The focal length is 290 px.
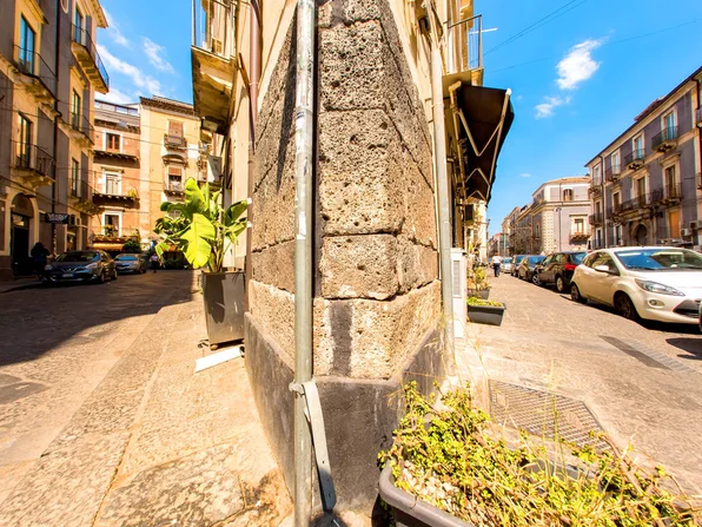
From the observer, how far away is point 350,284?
5.09 feet

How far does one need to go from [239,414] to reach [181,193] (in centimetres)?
2938

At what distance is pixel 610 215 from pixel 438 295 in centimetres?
3669

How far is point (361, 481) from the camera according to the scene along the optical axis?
4.74 feet

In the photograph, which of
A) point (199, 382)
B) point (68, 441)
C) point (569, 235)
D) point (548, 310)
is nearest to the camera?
point (68, 441)

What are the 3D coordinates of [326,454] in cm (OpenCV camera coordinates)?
(-11, 89, 136)

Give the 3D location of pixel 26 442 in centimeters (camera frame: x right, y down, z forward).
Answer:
(-225, 124, 202)

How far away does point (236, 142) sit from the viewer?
645 cm

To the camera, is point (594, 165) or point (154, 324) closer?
point (154, 324)

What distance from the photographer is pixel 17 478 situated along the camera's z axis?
170cm

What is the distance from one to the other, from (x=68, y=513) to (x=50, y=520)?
66 millimetres

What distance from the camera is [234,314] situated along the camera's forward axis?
151 inches

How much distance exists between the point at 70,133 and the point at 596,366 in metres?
23.8

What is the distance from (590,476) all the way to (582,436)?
3.48ft

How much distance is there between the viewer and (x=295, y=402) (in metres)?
1.41

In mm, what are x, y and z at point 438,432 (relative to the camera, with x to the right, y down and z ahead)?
(423, 815, 1418)

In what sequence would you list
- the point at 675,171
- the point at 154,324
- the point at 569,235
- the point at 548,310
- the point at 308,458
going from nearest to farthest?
the point at 308,458 → the point at 154,324 → the point at 548,310 → the point at 675,171 → the point at 569,235

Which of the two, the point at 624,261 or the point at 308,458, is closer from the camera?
the point at 308,458

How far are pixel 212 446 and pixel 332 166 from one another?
6.35ft

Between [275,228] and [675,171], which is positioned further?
[675,171]

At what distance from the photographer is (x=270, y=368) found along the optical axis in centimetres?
196

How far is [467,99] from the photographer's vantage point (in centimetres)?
446

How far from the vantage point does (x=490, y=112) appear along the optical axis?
4.51 m
